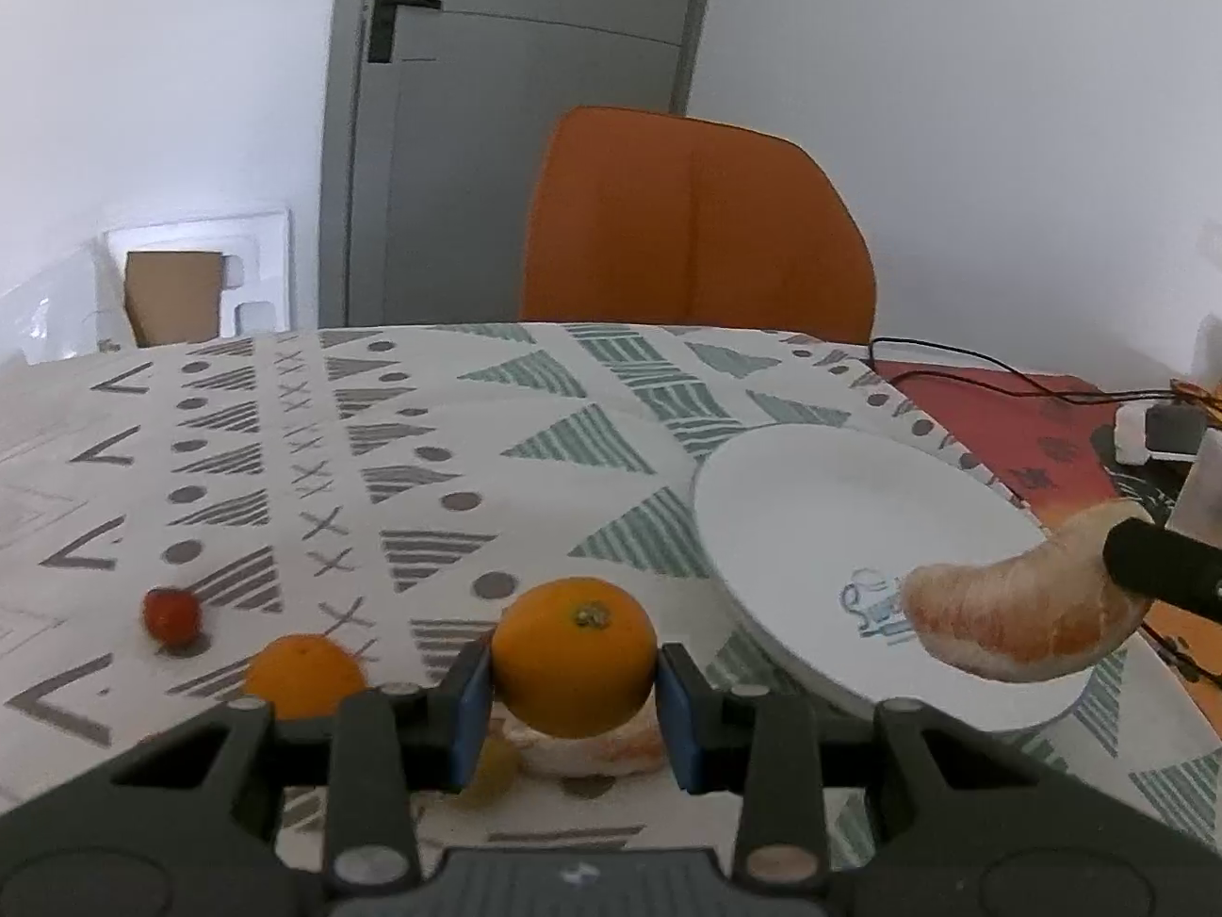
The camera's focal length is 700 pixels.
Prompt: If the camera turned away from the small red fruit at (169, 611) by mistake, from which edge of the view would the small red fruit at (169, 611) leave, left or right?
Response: left

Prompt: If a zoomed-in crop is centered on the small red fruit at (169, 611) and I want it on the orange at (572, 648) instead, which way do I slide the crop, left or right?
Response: right

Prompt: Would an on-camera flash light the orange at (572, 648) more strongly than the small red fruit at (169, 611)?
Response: yes

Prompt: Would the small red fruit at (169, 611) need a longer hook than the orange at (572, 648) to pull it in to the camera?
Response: yes

